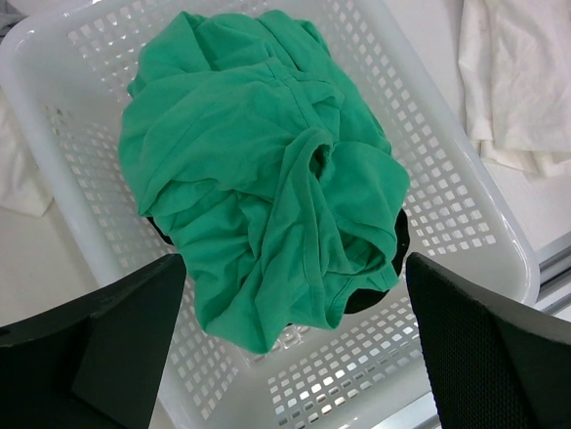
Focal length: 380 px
Query: Which has the larger depth value, the spot at (302, 167) or the spot at (508, 93)?
Result: spot at (508, 93)
Query: Can you tell how far the spot at (413, 305) is from the camera? (in m) Leave out the unit.
Result: 0.142
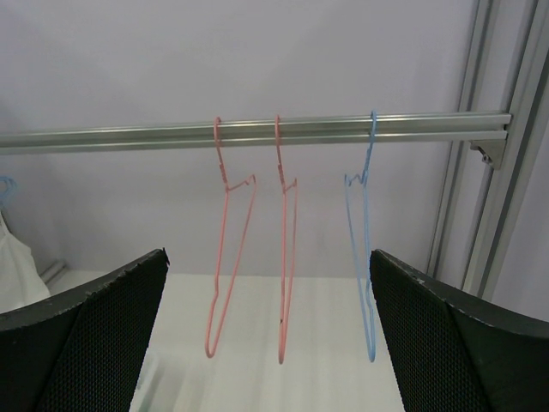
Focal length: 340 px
Query: Which has the larger depth value, the spot at (286, 15) or the spot at (34, 242)?
Result: spot at (34, 242)
Query: Can you tell how far the spot at (525, 395) is from the camera? (in m) Leave out the unit.
Result: 0.061
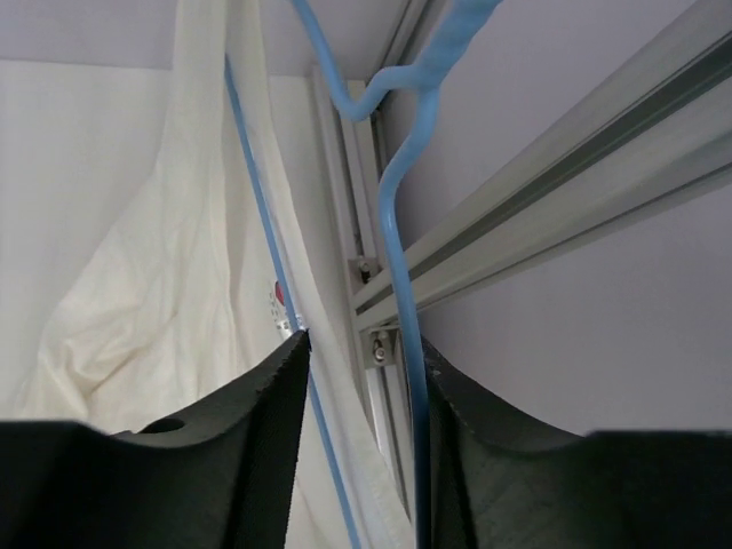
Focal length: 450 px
Query: Which has the larger depth value, the spot at (269, 284) or the spot at (490, 114)?
Result: spot at (490, 114)
Query: Can you tell how far the spot at (69, 373) is from the camera? (in m) Leave out the unit.
Result: 0.397
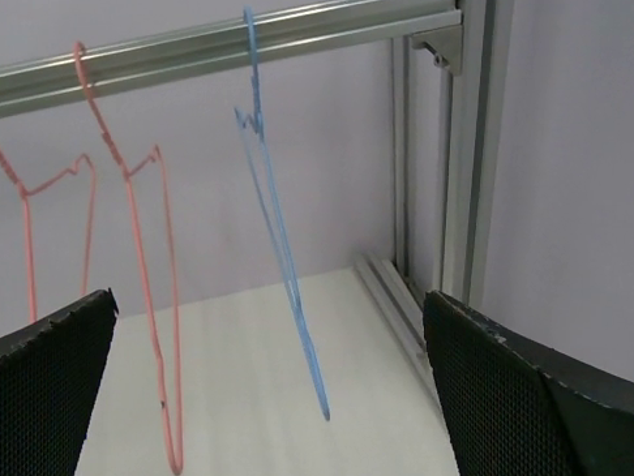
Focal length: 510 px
Query: Which has the larger depth value, the spot at (558, 41) or the spot at (275, 153)?
Result: spot at (275, 153)
Query: Can you tell how far the spot at (119, 161) is from the camera? (in m) Leave out the unit.
Result: 0.717
